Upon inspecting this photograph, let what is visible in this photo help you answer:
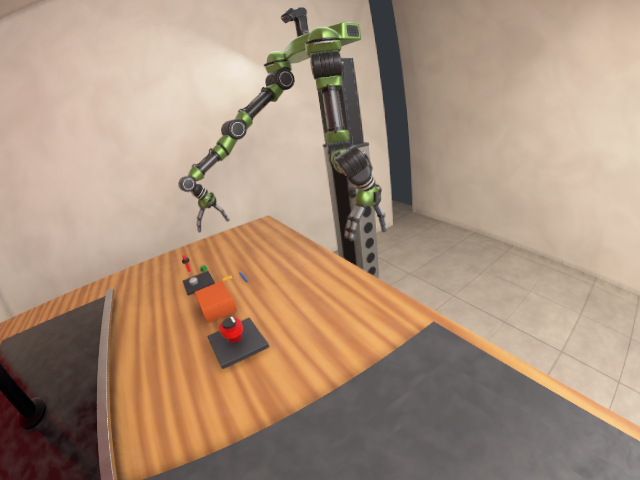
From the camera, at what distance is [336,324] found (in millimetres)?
690

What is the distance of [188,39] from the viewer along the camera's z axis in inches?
65.18

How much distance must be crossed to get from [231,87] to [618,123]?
2.873m

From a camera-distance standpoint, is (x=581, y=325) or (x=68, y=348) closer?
(x=68, y=348)

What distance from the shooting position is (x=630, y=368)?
994mm

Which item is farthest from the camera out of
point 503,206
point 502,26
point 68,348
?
point 503,206

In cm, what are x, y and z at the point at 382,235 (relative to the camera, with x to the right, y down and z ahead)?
(65.2, -4.7, 310.2)

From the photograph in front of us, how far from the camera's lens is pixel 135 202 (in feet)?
6.017

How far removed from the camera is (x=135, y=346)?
679 mm

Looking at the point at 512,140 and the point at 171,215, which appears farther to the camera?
the point at 512,140

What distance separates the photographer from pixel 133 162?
5.730ft

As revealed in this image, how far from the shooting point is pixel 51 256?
155.4 centimetres

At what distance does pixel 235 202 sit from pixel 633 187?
308.8 cm

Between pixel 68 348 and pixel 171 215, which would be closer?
pixel 68 348

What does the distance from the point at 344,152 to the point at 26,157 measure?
209.8cm

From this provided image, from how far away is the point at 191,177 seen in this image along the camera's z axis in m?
1.240

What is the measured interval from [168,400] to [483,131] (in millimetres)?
2911

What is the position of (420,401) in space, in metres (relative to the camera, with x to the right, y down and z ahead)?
(0.170, 0.273, 0.440)

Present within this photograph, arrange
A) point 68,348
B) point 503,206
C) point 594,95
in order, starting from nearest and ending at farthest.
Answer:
point 68,348 → point 594,95 → point 503,206

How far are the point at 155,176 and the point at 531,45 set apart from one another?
9.943 ft

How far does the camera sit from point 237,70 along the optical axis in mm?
1928

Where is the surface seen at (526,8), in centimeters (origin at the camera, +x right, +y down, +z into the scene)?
(162.4, -182.1, 147.3)

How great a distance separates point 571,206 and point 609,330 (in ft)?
3.445
